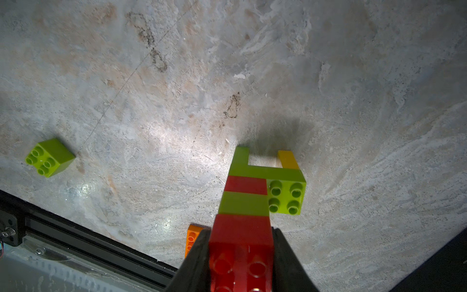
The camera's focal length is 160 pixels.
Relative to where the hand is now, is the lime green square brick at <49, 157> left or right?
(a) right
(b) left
b
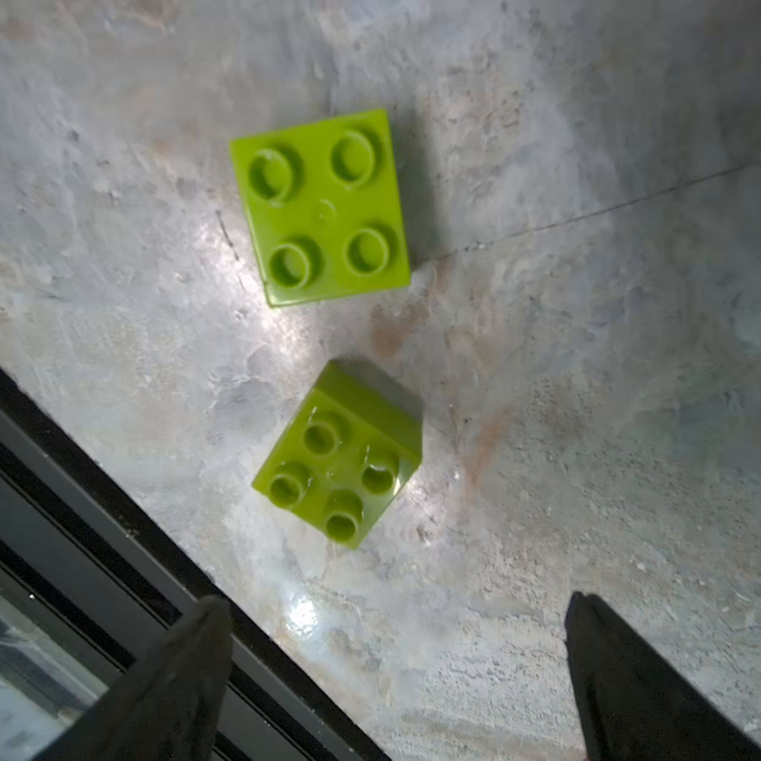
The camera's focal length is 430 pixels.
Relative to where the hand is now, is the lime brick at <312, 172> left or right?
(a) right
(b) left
b
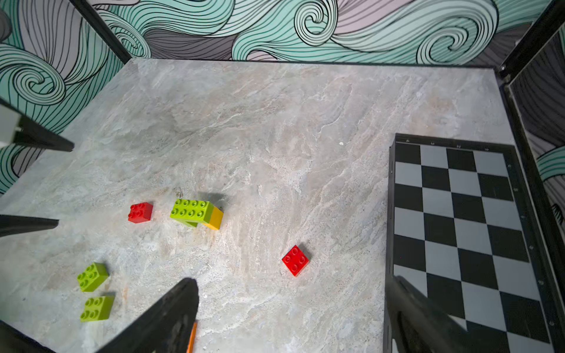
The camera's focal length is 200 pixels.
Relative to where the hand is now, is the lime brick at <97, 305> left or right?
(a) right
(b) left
b
